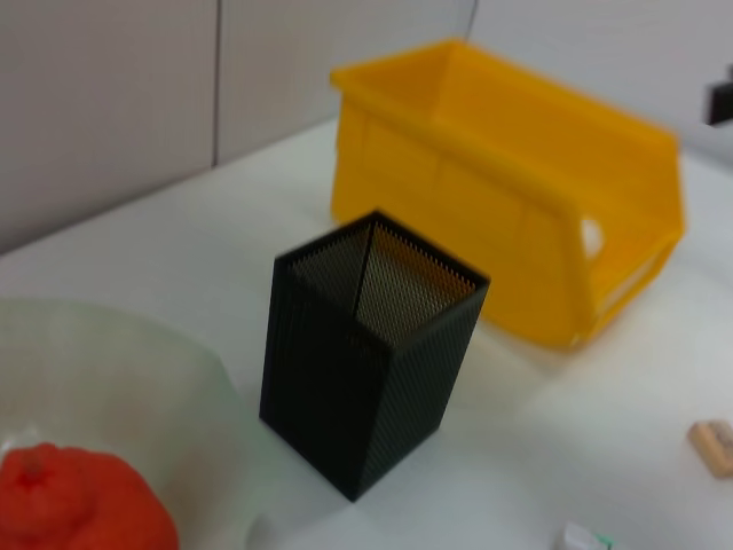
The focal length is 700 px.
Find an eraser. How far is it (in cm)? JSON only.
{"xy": [717, 446], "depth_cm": 39.1}
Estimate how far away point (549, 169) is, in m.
0.516
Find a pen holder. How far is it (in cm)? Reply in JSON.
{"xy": [367, 350], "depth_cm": 28.6}
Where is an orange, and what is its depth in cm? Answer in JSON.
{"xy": [79, 505], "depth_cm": 24.5}
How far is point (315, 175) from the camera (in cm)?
57.6
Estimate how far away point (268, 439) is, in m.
0.362
